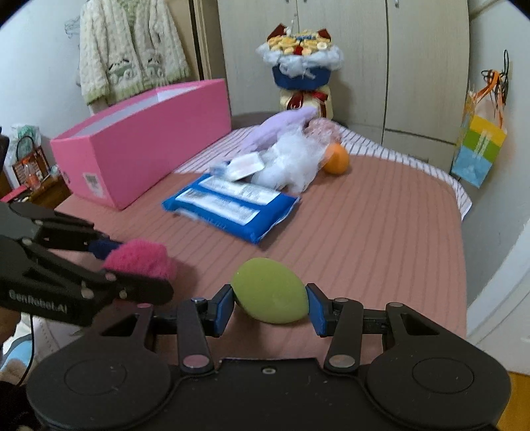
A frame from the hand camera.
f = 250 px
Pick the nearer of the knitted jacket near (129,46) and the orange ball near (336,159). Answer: the orange ball
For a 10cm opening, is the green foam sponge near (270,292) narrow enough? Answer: yes
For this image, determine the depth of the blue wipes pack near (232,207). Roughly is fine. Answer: about 24cm
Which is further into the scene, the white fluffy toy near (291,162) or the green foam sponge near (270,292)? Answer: the white fluffy toy
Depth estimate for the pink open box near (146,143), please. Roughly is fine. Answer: about 29cm
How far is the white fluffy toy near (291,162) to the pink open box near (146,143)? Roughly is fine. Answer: about 20cm
